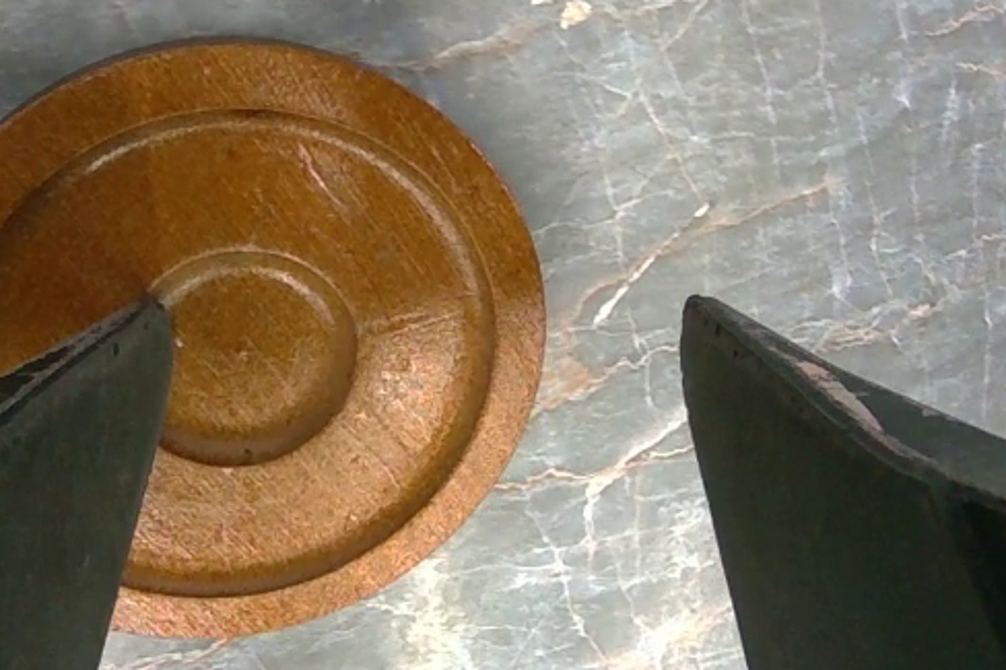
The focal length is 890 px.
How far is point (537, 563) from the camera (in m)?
0.194
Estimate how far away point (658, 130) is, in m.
0.171
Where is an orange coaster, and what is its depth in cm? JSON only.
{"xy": [231, 178], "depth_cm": 14.5}
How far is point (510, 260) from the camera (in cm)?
16.1
